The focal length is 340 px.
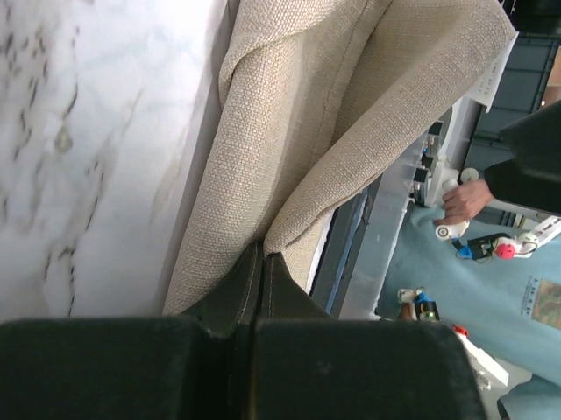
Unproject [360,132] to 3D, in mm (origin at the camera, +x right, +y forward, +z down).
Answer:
(30, 130, -31)

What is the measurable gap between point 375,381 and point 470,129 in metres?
2.424

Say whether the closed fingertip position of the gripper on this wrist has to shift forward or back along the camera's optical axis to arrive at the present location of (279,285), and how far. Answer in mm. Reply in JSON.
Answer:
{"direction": "back", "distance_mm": 52}

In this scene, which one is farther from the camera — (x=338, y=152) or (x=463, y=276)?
(x=463, y=276)

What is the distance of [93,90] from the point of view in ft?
0.232

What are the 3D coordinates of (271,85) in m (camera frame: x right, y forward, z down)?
(-0.004, 0.107, -0.040)

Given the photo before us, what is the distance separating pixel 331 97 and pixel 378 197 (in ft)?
0.897

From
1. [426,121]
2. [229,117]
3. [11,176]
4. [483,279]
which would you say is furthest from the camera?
[483,279]

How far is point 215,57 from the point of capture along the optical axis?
101 mm

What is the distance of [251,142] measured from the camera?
0.108 metres

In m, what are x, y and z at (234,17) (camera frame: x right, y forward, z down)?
(-0.015, 0.104, -0.060)

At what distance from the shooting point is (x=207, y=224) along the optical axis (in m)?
0.109

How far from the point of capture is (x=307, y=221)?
0.449 ft

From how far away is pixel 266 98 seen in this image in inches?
4.24

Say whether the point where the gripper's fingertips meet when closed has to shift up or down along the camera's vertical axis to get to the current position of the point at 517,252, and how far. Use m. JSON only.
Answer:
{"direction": "down", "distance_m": 0.070}

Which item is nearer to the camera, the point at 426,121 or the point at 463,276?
the point at 426,121

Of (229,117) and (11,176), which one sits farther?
(229,117)

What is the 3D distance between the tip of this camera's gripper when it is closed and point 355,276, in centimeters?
30.3

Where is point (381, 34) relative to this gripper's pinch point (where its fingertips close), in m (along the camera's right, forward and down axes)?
(0.052, 0.009, -0.103)

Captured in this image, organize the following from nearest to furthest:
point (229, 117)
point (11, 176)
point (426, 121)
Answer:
1. point (11, 176)
2. point (229, 117)
3. point (426, 121)

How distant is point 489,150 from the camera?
6.698 feet

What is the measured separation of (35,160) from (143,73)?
0.031 metres

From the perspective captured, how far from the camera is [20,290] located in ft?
0.225

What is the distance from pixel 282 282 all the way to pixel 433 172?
976mm

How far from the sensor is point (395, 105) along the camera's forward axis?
4.94 inches

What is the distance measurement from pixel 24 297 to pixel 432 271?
977mm
